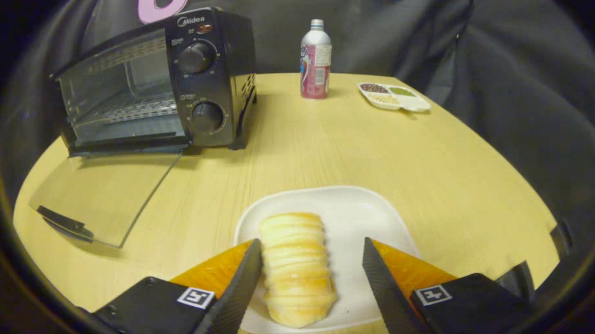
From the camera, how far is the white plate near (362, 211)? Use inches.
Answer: ~7.5 in
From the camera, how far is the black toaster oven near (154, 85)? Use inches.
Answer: ~14.5 in
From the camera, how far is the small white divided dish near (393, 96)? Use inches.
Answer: ~17.1 in
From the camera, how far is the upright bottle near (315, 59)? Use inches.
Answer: ~14.8 in
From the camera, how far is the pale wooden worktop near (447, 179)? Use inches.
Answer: ~9.1 in
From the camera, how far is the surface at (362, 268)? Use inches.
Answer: ~5.8 in
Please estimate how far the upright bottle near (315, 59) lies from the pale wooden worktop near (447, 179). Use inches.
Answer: ~13.7 in
